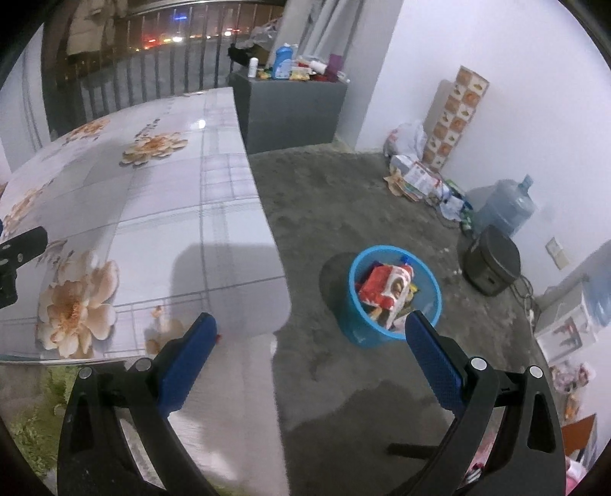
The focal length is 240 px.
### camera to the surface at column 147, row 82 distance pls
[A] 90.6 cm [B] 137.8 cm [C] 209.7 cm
B

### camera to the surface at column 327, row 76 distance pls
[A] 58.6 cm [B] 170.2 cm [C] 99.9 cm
C

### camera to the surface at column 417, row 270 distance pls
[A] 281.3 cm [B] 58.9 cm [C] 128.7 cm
B

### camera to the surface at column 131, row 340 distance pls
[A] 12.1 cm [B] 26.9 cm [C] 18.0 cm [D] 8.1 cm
A

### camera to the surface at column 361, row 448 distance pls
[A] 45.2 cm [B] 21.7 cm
A

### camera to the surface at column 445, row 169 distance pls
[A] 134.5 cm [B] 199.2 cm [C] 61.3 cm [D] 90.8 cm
A

